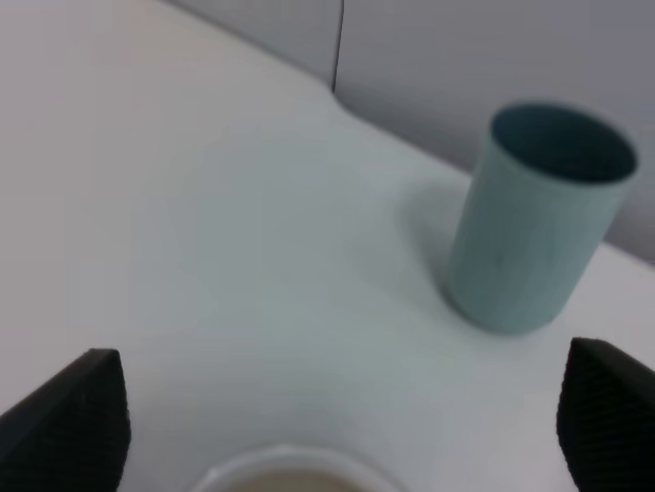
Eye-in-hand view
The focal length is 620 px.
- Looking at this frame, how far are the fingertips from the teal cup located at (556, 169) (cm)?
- 24.6 centimeters.
